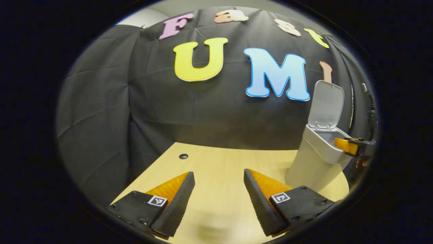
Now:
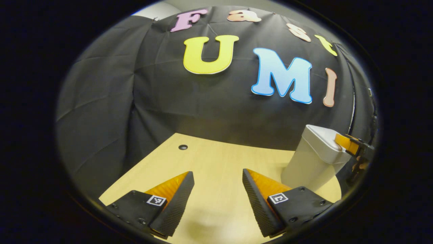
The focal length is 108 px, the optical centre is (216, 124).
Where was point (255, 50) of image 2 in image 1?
[245, 51]
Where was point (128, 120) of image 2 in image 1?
[127, 132]
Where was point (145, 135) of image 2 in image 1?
[146, 146]
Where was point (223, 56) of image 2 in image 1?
[214, 60]
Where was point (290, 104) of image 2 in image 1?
[288, 103]
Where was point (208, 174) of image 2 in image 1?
[211, 182]
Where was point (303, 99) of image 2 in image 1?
[301, 96]
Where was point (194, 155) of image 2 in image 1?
[195, 163]
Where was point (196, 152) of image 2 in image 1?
[197, 160]
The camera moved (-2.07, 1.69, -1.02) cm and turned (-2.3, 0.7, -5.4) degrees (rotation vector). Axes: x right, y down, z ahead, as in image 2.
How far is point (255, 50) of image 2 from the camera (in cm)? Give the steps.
In image 1: (245, 51)
Lens distortion: too large to triangulate
Depth by eye ~ 45.5 cm
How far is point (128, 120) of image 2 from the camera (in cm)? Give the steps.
In image 1: (127, 132)
Lens distortion: too large to triangulate
Depth by eye ~ 70.4 cm
